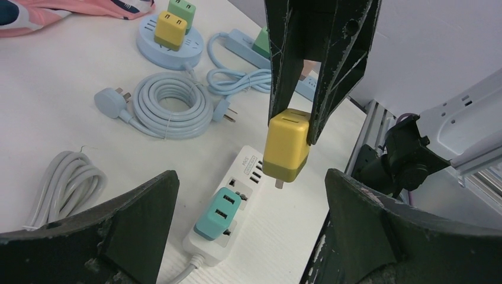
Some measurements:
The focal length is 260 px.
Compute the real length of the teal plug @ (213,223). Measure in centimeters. 5.4 centimeters
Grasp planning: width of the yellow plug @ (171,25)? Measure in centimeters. 4.3 centimeters
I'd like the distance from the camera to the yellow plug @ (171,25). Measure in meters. 0.379 meters
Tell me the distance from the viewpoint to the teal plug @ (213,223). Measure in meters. 0.238 meters
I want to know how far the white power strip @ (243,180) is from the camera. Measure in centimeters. 33.3 centimeters
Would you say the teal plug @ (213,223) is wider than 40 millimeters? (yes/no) no
